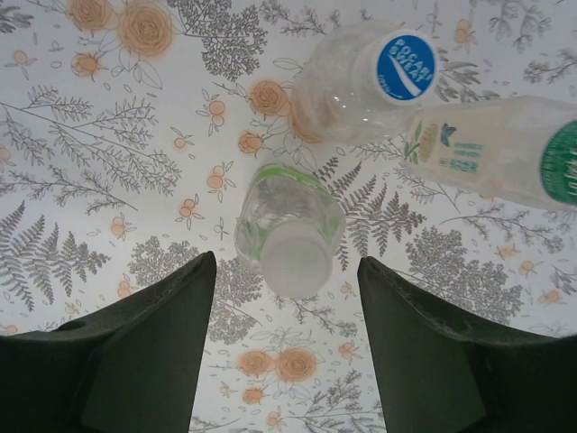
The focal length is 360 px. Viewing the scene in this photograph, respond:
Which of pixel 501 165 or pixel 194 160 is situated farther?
pixel 194 160

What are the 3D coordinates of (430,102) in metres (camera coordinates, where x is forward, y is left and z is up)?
(0.300, -0.119, 0.096)

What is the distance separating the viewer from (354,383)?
1.196 feet

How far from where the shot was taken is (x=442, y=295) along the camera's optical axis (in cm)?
34.7

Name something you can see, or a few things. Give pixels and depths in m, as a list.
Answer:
- blue cap [405, 66]: 0.138 m

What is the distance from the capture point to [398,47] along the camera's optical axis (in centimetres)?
13.6

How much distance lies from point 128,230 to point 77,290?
0.248ft

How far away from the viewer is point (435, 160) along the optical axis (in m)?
0.243

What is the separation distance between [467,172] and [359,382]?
0.841 ft

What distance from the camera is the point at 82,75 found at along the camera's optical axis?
0.906 ft

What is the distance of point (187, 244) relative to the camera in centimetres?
31.5

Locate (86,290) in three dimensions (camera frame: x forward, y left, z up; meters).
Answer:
(0.319, 0.185, -0.068)

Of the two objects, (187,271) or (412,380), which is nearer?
(412,380)

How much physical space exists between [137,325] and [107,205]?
0.856 ft

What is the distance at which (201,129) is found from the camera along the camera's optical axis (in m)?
0.293

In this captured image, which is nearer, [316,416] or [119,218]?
[119,218]

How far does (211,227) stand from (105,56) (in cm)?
15.9

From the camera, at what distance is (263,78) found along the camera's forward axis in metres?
0.287
